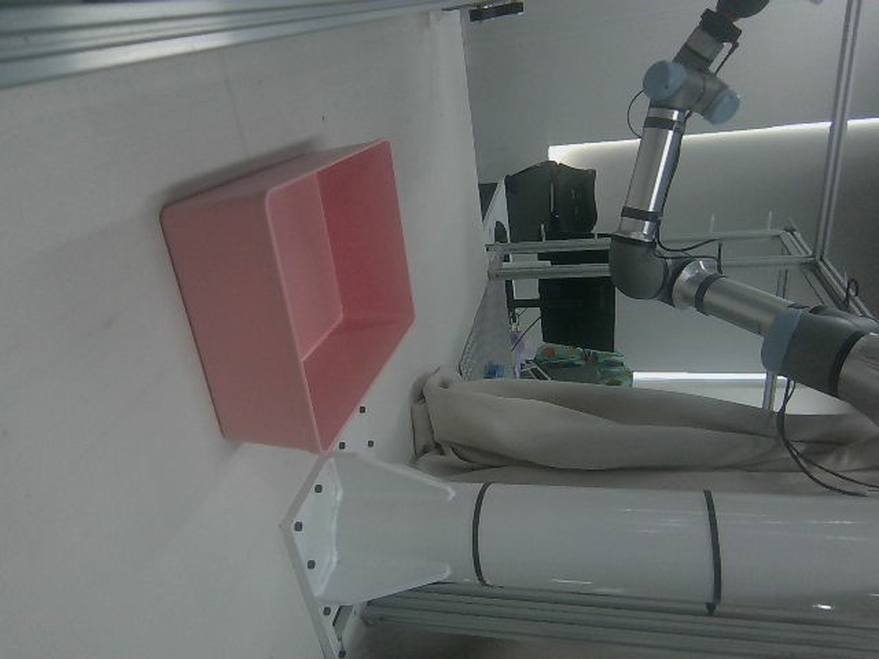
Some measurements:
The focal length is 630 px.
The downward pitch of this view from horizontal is 15 deg.
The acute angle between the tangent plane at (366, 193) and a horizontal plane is 90 deg.
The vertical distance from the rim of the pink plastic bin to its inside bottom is 9.8 cm.
